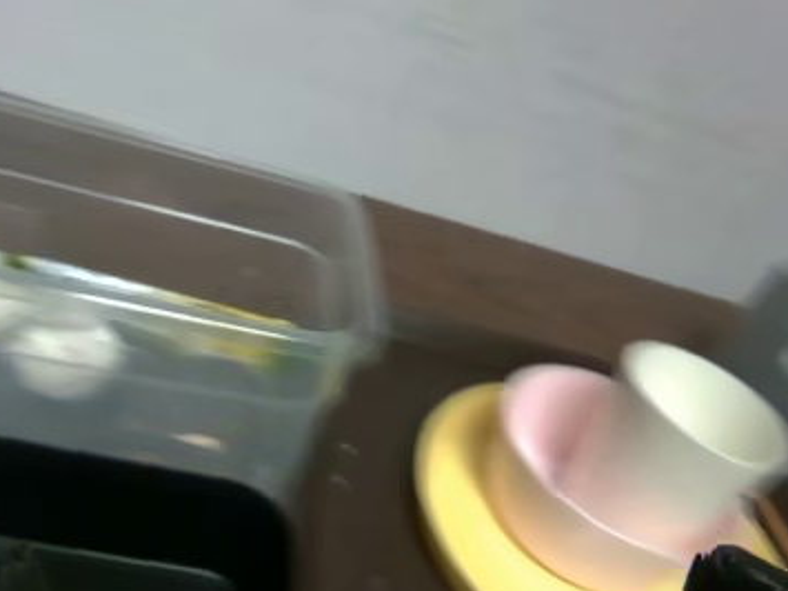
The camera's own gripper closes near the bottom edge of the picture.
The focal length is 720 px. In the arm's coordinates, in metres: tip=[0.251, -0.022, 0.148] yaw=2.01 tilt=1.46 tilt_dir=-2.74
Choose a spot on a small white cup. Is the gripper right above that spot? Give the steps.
Small white cup: at (689, 447)
Spot straight below the gripper: below the picture
Gap right in the picture ≈ 0.156 m
Gap up in the picture ≈ 0.152 m
Picture right, in the arm's axes = (cos(yaw), sin(yaw)) = (cos(2.01), sin(2.01)) = (-0.425, 0.905)
Picture up, in the arm's axes = (-sin(yaw), cos(yaw)) = (-0.905, -0.425)
Move = gap right × picture right + gap up × picture up = 0.156 × (-0.425, 0.905) + 0.152 × (-0.905, -0.425) = (-0.204, 0.077) m
New position = tip + move = (0.251, -0.022) + (-0.204, 0.077) = (0.047, 0.055) m
Length of the move = √((-0.204)² + 0.077²) = 0.218 m
Lined up (within 0.02 m)? 0.218 ≥ 0.02, so no
